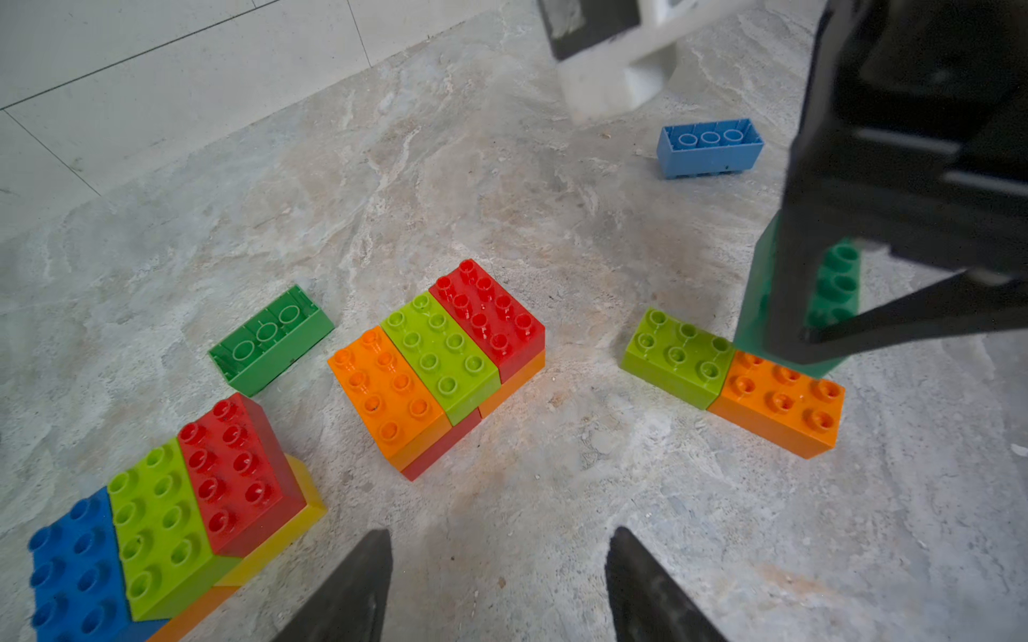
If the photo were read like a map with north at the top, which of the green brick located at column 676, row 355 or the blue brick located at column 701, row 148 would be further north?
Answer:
The blue brick.
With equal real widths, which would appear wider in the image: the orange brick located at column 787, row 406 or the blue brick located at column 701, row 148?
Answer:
The orange brick.
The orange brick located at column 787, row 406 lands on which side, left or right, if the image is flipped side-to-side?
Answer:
Left.
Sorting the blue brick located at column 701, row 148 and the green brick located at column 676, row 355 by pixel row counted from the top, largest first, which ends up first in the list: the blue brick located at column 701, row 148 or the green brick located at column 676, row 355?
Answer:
The green brick.
